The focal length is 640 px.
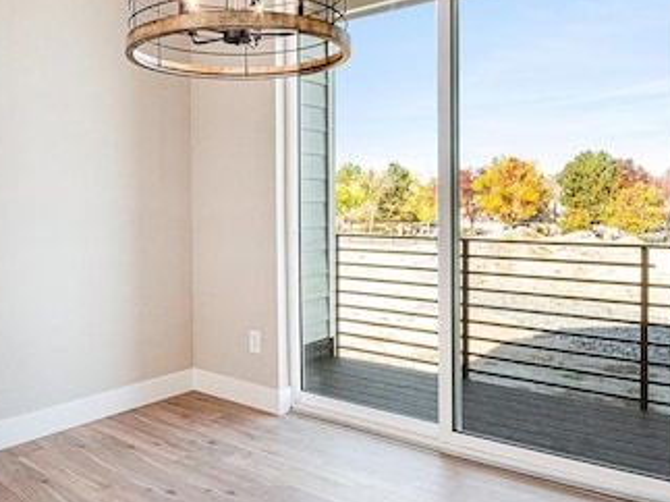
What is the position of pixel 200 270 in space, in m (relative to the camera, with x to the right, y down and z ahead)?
(-0.83, 0.11, 3.87)

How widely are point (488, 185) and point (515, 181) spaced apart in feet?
0.38

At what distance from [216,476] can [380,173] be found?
1601mm

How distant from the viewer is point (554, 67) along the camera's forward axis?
8.97 ft

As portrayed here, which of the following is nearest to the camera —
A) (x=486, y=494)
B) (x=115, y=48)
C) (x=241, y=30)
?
(x=241, y=30)

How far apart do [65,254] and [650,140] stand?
268cm

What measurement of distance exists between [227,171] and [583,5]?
202 cm

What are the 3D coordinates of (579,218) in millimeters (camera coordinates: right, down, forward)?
(982, -141, 2742)

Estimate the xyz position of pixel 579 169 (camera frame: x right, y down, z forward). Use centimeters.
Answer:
(98, -34, 271)

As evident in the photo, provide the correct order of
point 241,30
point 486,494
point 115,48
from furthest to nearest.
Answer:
point 115,48 > point 486,494 > point 241,30

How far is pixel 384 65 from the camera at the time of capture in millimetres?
3201

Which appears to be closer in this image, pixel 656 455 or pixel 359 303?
pixel 656 455

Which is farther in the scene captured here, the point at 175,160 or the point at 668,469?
the point at 175,160

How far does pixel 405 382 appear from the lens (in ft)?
11.6

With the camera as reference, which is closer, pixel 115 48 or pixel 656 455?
pixel 656 455

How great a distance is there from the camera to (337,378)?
359cm

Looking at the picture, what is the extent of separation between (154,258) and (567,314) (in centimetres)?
218

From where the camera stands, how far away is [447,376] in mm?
3073

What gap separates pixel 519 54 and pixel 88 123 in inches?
84.3

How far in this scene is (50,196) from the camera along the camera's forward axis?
3.10 metres

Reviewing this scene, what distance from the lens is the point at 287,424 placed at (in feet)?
11.2

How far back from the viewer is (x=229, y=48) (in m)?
3.89

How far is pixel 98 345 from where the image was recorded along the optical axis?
11.1 ft
